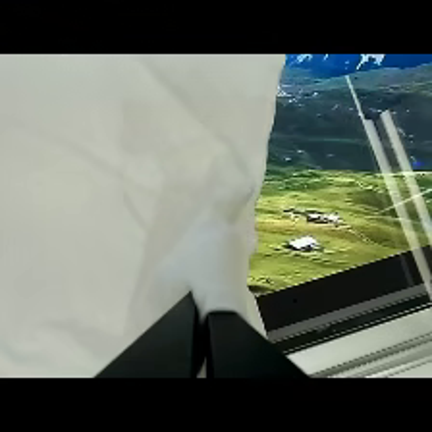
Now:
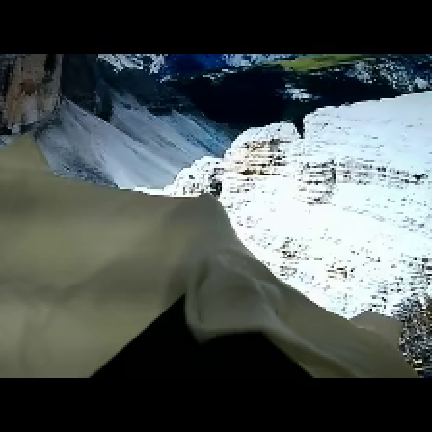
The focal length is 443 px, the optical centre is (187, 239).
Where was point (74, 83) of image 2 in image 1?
out of view
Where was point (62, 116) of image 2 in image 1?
out of view
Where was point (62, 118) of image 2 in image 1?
out of view
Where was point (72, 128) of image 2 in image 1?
out of view
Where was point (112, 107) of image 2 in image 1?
out of view
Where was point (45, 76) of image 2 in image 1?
out of view
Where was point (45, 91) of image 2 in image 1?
out of view
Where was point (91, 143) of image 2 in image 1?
out of view
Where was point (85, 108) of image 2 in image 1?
out of view
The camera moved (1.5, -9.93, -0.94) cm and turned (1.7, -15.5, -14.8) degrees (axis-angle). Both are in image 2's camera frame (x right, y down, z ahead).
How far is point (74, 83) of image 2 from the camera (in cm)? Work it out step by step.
Match in image 1: out of view, so can't triangulate
Depth ≈ 51.7 cm
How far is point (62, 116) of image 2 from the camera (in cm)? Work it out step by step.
Match in image 1: out of view, so can't triangulate
Depth ≈ 51.1 cm
